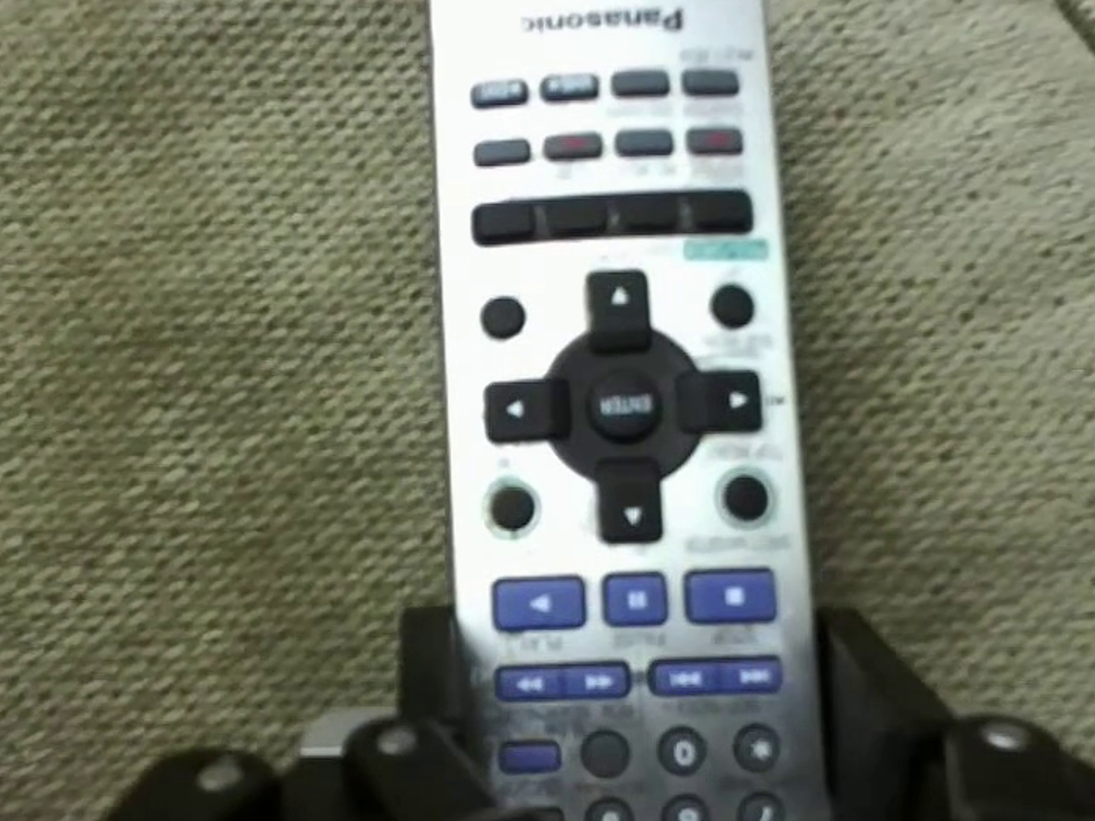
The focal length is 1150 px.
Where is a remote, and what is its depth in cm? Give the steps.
Position in the image: (625, 453)
Endpoints: (449, 456), (796, 428)
Span in the image = √((796 − 449)² + (456 − 428)²) = 348 px
Real span ≈ 4.8 cm
Distance = focal length × real span ÷ span in the image = 1150 × 4.8 ÷ 348 = 15.9 cm
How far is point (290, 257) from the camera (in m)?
0.199
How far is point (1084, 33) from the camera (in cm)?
21.8
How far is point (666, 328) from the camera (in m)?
0.162
